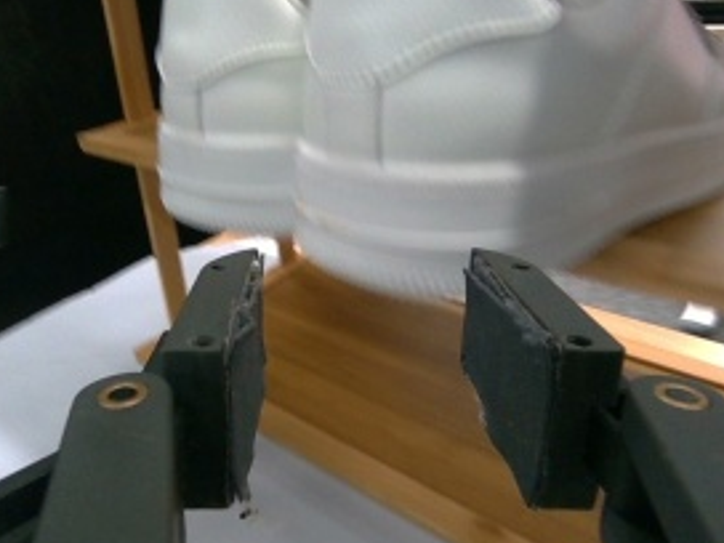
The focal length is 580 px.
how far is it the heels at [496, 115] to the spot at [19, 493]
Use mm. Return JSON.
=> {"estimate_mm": 138}
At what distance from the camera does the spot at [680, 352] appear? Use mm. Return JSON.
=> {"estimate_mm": 449}
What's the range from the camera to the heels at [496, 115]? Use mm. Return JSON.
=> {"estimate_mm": 157}
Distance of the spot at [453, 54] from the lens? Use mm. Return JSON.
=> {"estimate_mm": 155}
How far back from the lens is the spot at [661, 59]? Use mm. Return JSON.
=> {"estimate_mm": 183}
